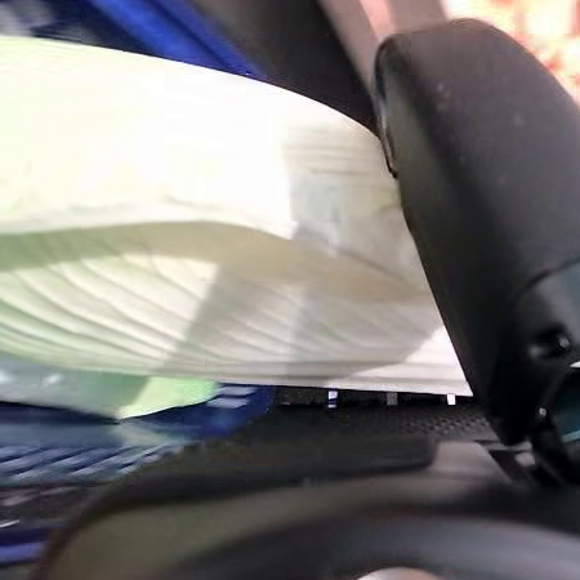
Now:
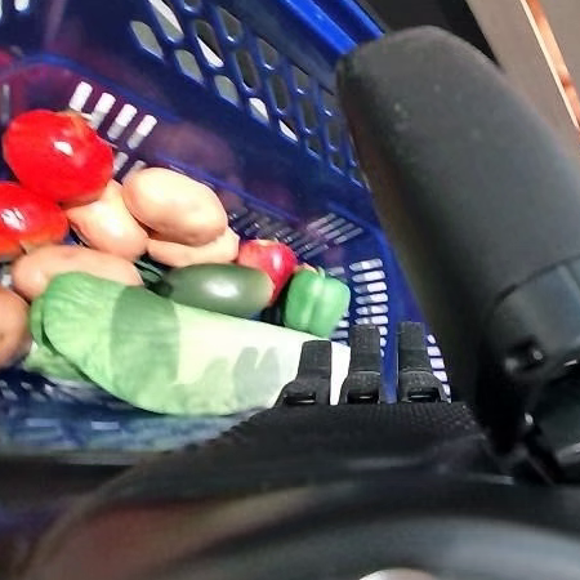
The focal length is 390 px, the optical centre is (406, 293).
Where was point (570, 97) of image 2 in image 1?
hidden
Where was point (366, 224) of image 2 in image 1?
hidden
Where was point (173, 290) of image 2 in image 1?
hidden
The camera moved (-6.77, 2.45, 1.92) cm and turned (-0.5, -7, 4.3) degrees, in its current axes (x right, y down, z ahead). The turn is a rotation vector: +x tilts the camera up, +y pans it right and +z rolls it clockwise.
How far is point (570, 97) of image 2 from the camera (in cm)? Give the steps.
Same point in image 1: hidden, so can't triangulate
Depth by eye: about 35.5 cm
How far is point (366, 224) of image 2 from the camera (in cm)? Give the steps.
Same point in image 1: hidden, so can't triangulate
Depth by eye: about 47.4 cm
